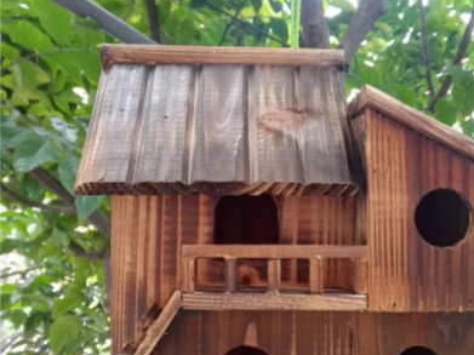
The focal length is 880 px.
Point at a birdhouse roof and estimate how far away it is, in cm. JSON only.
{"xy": [218, 122], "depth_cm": 48.7}
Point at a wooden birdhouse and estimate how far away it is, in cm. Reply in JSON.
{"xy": [290, 297], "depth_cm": 45.6}
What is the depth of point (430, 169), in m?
0.476
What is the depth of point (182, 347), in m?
0.490
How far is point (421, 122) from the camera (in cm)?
46.8
